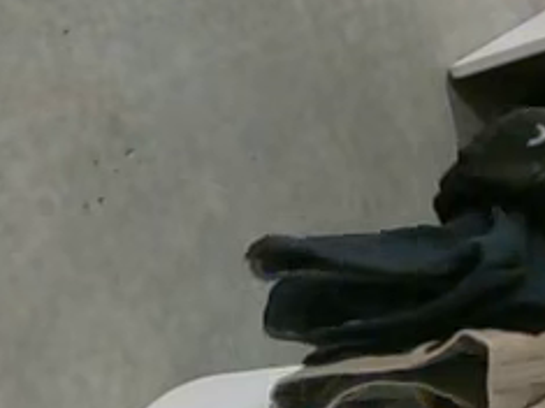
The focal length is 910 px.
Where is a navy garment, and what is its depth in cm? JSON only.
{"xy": [390, 290], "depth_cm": 58.7}
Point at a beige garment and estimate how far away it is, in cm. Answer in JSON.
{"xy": [509, 395], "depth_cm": 50.7}
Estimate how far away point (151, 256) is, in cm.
97.6
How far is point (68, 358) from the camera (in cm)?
85.1
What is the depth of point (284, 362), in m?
1.119
